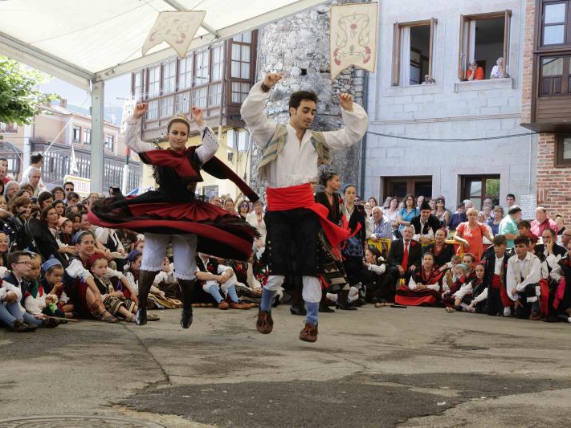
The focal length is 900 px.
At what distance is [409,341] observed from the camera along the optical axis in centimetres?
758

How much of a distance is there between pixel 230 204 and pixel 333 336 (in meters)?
5.90

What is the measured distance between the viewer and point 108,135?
76.3 m

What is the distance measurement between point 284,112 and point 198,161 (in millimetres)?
17416

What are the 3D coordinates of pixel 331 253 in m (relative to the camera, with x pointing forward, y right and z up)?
(7.58, 0.39, -0.33)

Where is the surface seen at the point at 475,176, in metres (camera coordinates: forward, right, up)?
(22.73, 4.81, 0.95)

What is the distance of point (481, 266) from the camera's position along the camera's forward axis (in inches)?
493

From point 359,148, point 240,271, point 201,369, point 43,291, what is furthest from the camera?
point 359,148

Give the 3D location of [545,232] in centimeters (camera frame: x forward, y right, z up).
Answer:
(1226, 355, -25)

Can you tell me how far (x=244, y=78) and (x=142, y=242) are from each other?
1907 centimetres

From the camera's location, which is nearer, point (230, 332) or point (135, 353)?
point (135, 353)

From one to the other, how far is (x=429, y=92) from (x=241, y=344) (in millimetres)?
17393

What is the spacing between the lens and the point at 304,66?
24.2 m

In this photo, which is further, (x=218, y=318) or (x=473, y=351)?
(x=218, y=318)

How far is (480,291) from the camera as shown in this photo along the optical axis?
12532 millimetres

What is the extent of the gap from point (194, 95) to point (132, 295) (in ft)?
73.5

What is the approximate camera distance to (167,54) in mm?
13724

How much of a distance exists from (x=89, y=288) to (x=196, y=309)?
7.17 feet

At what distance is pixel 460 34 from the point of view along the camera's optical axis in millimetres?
22667

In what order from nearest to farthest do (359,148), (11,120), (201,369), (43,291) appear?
1. (201,369)
2. (43,291)
3. (11,120)
4. (359,148)

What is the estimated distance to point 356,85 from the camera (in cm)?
2415

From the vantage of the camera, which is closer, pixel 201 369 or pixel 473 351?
pixel 201 369

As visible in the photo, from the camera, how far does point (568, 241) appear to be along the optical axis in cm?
1178
